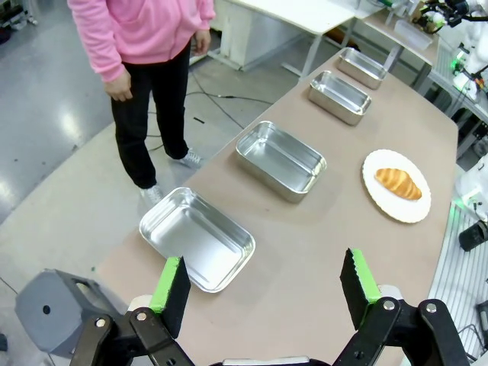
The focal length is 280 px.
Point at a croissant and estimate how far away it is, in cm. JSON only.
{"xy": [397, 181], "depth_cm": 62.1}
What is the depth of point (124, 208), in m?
1.485
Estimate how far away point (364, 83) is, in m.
0.882
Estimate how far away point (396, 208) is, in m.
0.611
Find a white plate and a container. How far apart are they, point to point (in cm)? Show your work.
White plate: pixel (404, 210), depth ≈ 61.2 cm
Container: pixel (278, 159), depth ≈ 64.4 cm
Gap in the image plane ≈ 34.3 cm
Depth gap = 64.4 − 61.2 = 3.2 cm
Straight-line distance = √(gap in the image plane² + depth gap²) = √(34.3² + 3.2²) = 34.4 cm
